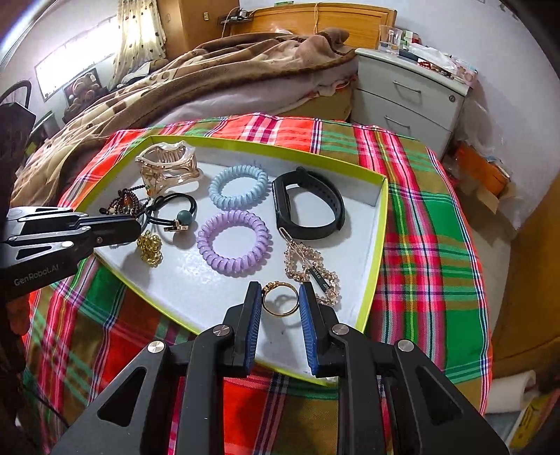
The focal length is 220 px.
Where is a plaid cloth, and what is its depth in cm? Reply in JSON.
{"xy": [107, 318], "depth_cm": 12.5}
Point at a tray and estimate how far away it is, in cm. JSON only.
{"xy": [183, 288], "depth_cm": 13.9}
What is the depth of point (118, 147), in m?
0.276
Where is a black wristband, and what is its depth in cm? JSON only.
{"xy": [310, 180], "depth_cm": 17.6}
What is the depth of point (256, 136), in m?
0.234
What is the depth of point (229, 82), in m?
0.440
